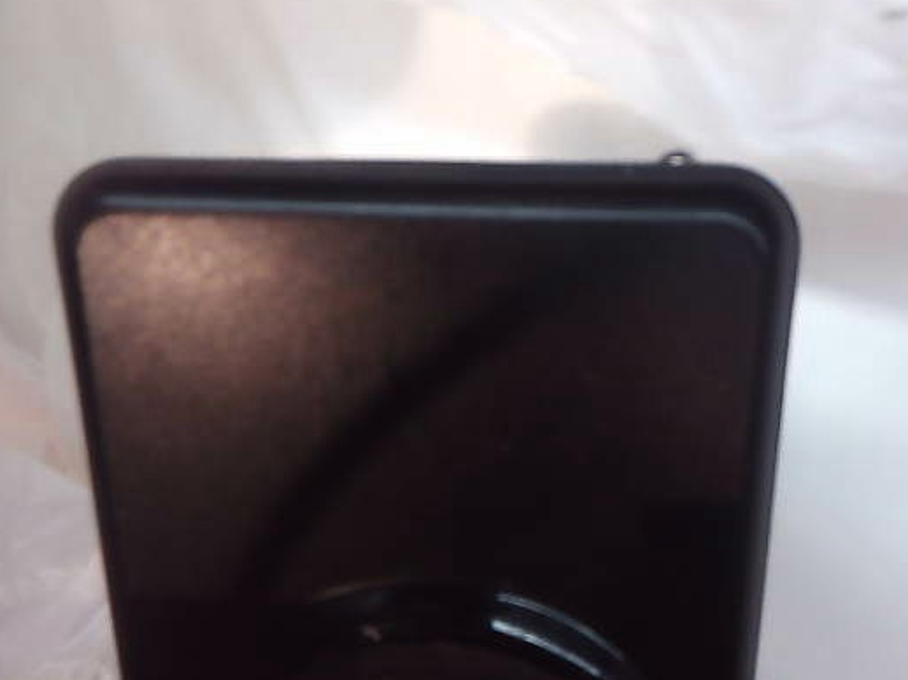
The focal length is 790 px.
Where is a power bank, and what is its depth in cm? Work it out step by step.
Pixel: (419, 414)
Edge pixels: (94, 480), (772, 485)
Apparent size = sqrt((772 - 94)^2 + (485 - 480)^2) = 678 px
Actual size: about 7.0 cm
Distance = focal length * actual size / apparent size = 790 * 7.0 / 678 = 8.2 cm
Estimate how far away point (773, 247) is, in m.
0.076
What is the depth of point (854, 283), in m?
0.147
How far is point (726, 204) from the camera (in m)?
0.076
